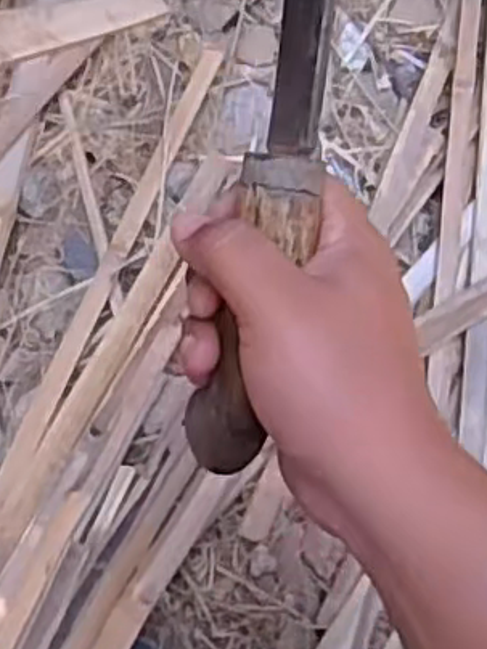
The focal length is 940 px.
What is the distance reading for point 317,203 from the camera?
1.126ft

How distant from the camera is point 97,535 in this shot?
2.423ft

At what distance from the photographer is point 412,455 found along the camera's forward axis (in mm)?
308

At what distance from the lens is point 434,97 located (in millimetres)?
840

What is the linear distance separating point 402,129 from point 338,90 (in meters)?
0.075

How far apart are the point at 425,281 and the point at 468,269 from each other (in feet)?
0.122

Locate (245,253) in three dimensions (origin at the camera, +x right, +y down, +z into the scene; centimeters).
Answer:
(0.1, -2.5, 32.4)

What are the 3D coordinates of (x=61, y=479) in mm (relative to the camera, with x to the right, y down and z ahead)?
(-143, 120, 762)

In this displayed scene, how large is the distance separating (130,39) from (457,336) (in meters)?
0.429

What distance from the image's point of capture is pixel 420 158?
0.820 m

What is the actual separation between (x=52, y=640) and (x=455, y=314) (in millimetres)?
389

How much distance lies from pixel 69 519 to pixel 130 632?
94mm

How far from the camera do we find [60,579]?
2.390ft

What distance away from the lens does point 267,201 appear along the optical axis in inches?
13.16

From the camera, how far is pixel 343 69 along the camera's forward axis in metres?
0.874

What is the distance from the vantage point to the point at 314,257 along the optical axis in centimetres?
33.7

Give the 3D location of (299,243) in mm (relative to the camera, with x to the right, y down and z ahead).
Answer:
(20, -30, 338)
